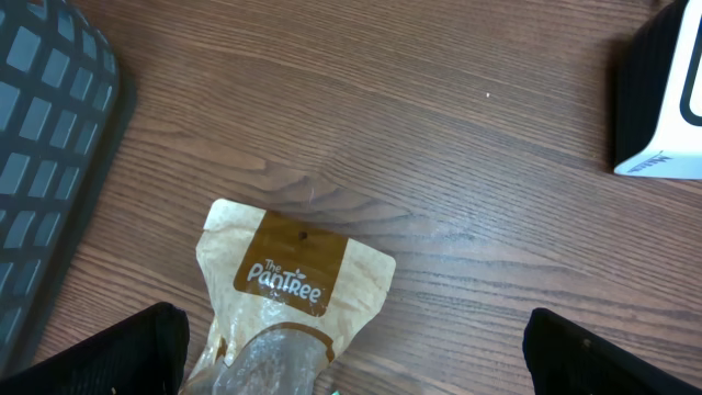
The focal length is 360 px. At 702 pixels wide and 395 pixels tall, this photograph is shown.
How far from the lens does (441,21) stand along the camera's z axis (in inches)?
12.57

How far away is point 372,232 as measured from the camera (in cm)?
29.9

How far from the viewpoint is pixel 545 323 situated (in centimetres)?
8.7

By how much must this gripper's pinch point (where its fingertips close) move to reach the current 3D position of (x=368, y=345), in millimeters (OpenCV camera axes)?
(13, 85, 192)

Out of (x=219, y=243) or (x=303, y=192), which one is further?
(x=303, y=192)

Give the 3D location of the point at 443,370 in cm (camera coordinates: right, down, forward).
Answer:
(7.3, 13.7, 28.2)

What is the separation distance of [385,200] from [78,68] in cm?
24.0

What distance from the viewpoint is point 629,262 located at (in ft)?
0.937

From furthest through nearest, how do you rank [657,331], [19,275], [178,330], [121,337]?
[657,331] > [19,275] > [178,330] > [121,337]

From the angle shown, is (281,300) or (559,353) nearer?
(559,353)

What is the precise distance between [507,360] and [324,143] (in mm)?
232

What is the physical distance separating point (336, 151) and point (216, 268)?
13.4cm

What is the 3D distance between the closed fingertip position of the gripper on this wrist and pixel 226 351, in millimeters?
184

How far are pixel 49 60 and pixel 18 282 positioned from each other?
0.505 ft

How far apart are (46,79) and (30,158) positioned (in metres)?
0.051

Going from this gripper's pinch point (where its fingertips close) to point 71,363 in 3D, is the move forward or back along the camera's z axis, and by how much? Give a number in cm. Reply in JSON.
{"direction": "back", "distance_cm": 3.3}

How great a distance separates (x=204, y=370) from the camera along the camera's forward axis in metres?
0.282

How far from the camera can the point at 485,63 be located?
0.312 m

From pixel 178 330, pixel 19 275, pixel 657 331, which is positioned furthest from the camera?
pixel 657 331

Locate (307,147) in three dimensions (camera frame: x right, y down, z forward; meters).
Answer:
(-0.039, -0.044, 0.310)

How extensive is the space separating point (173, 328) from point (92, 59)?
24.9 centimetres

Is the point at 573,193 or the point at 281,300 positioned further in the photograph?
the point at 573,193

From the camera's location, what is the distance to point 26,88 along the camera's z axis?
0.678ft

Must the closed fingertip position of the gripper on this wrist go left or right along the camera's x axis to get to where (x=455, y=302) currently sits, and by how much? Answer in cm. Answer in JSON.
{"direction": "right", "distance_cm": 8.5}

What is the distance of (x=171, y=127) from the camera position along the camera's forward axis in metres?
0.318

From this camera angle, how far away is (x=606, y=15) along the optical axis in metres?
0.312

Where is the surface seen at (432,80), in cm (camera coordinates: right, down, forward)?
(7.0, -10.3, 31.3)
